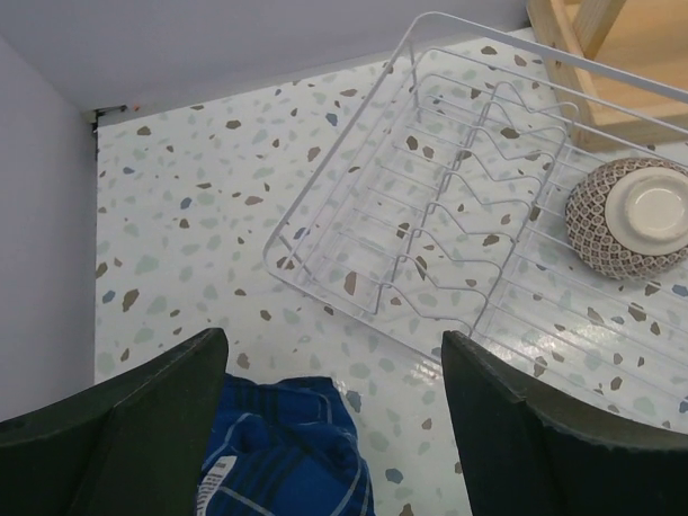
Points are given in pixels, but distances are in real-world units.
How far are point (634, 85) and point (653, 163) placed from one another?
2.92 inches

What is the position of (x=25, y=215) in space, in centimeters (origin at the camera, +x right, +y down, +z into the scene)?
(-31.8, -4.2, 44.4)

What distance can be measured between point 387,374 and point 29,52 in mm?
529

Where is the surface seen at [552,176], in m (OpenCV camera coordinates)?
(0.229, -0.090, 0.475)

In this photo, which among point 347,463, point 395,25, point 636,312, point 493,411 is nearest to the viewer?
point 493,411

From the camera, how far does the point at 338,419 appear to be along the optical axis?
13.88 inches

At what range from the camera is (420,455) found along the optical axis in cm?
38.5

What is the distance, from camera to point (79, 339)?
1.570ft

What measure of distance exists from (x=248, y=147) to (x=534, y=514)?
0.517m

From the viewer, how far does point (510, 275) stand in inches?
17.24

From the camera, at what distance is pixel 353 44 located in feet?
1.886

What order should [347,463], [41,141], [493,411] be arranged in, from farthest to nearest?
1. [41,141]
2. [347,463]
3. [493,411]

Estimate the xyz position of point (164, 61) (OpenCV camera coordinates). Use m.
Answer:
(-0.222, -0.243, 0.550)

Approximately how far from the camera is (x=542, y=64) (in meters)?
0.533

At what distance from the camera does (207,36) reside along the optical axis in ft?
1.738

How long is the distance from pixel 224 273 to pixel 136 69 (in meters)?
0.293

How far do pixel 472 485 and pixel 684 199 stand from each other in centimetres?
35.5

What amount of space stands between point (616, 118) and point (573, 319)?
20.8 centimetres

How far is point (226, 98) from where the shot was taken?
568mm

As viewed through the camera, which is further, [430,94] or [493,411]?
[430,94]

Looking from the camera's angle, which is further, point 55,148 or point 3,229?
point 55,148

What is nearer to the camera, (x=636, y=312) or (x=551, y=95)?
(x=636, y=312)

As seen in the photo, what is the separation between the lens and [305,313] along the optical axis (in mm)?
447
